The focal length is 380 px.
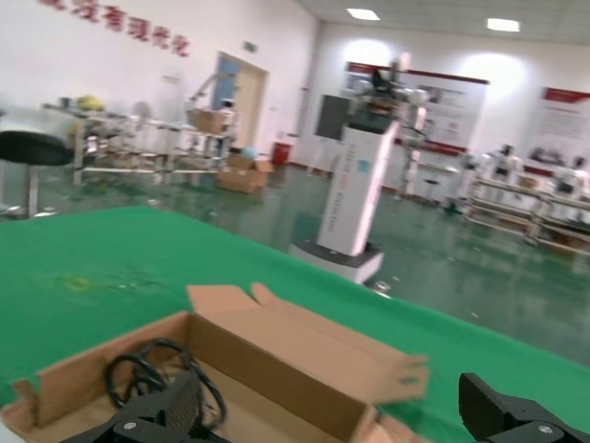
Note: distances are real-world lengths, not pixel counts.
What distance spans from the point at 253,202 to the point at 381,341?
4.351m

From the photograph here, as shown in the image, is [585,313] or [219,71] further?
[219,71]

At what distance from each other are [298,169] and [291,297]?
23.377ft

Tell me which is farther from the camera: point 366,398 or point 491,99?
point 491,99

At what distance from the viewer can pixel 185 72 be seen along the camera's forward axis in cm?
555.8

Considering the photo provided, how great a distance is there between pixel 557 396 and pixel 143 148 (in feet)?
17.280

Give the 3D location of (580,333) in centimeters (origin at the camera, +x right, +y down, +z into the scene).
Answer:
(221.4, 86.7, 283.0)

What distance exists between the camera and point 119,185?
14.631 feet

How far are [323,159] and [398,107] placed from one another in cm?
499.6

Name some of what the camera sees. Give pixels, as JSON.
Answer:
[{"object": "coiled cord", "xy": [149, 372]}]

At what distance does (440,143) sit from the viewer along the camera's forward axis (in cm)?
654.2

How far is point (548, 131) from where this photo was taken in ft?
19.203

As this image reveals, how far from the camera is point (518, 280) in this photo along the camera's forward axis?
374.1cm

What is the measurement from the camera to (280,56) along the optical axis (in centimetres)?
700.5

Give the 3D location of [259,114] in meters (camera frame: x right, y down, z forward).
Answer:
(-0.662, -2.006, 7.056)

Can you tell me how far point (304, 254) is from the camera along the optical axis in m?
2.483

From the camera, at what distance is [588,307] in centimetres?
337.7

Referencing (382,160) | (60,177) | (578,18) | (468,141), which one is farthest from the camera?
(468,141)
